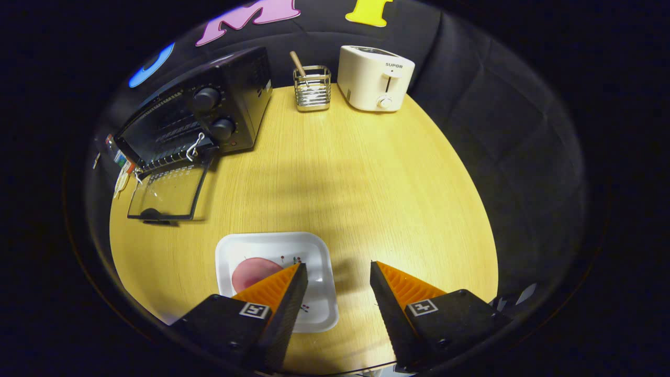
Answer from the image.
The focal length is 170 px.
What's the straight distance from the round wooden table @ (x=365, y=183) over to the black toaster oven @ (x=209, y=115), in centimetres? Somewhere around 26.1 cm.
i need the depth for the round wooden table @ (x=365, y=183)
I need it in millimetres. About 245 mm from the camera.
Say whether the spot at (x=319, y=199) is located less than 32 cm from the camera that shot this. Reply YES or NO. YES.
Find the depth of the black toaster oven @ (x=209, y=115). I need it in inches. The depth is 6.2 in.
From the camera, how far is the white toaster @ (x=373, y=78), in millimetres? 246 mm, roughly.
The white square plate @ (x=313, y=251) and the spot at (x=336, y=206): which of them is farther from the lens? It's the spot at (x=336, y=206).
